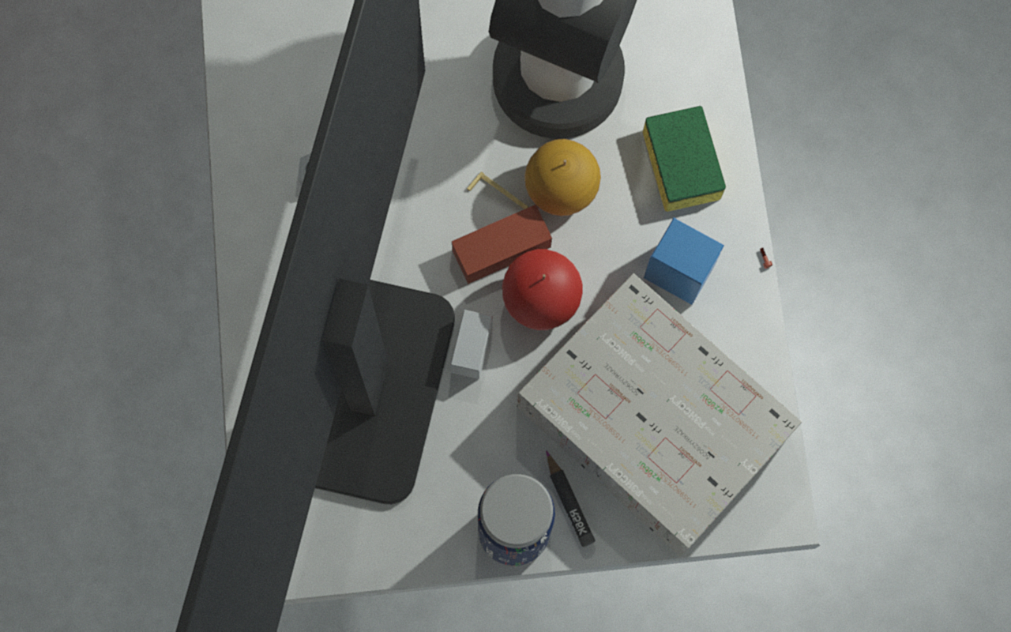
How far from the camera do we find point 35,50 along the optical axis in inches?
102.44

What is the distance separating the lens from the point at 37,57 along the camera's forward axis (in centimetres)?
259.9

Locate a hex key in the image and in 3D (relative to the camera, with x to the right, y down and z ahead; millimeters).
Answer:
[497, 187], at (-9, -134, 1583)

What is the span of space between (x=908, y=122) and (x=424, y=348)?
4.448ft

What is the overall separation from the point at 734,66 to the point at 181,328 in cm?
117.9

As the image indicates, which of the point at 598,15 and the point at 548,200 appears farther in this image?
the point at 548,200

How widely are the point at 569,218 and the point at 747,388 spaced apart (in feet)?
0.868

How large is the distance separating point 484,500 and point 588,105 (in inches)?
17.81

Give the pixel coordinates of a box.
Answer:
(656, 414)

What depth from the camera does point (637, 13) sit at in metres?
1.645

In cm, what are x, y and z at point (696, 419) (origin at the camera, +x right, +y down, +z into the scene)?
(18.3, 10.0, 145.8)

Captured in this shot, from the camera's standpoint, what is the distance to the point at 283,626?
234.1cm

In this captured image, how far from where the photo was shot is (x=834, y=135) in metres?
2.577

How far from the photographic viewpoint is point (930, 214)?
99.99 inches

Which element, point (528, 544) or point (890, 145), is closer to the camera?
point (528, 544)

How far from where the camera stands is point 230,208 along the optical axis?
157.8 centimetres

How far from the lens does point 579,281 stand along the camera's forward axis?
1.503m

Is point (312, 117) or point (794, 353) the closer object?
point (312, 117)

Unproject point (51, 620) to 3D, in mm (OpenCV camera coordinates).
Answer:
(-700, 470, 2340)
